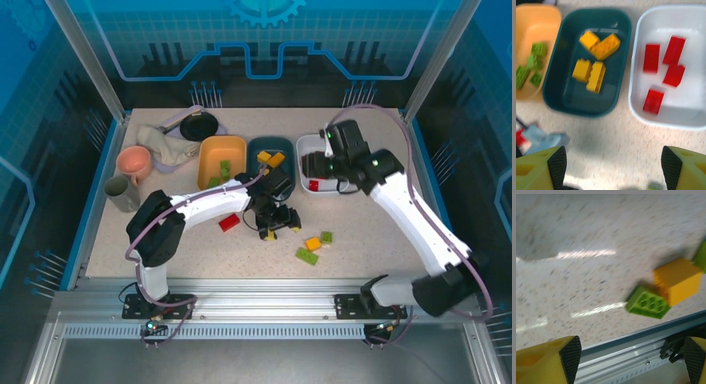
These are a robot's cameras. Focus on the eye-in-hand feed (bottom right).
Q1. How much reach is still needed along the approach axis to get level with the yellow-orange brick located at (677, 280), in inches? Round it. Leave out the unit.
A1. 3

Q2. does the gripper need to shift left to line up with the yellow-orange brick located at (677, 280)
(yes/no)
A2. no

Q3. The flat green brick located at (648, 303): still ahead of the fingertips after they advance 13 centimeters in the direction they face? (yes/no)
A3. no

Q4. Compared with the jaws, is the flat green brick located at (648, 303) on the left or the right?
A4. right

